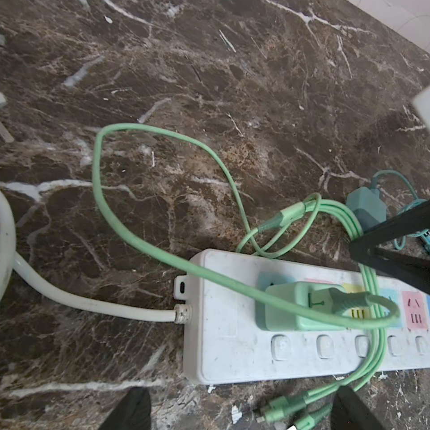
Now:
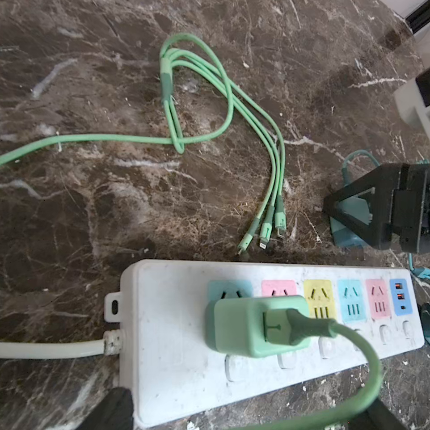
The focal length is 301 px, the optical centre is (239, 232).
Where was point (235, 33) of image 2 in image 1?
[294, 81]
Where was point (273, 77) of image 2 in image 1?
[325, 118]
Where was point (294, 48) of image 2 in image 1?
[345, 94]
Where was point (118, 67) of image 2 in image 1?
[199, 105]
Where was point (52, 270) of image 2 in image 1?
[140, 256]
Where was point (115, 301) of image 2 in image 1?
[183, 282]
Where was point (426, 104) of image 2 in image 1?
moved
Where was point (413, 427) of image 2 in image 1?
out of view
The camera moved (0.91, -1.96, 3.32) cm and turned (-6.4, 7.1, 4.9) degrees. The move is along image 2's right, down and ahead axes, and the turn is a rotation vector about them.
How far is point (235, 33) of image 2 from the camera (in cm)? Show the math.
In image 1: (294, 81)
Lens distortion: small, but non-square pixels can throw off triangulation
Depth by eye ~ 30.3 cm
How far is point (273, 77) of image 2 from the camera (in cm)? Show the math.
In image 1: (325, 118)
Lens distortion: small, but non-square pixels can throw off triangulation
Depth by eye ~ 32.4 cm
